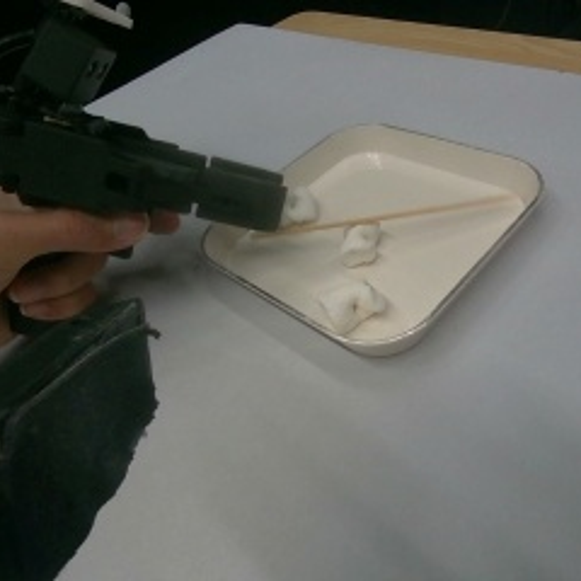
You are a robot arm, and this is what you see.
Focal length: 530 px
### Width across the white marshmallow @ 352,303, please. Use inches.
approximately 1.0 in

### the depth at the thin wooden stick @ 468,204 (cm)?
approximately 29.6 cm

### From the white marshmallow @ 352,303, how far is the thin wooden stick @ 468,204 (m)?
approximately 0.099 m

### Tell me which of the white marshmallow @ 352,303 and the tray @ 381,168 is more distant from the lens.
the tray

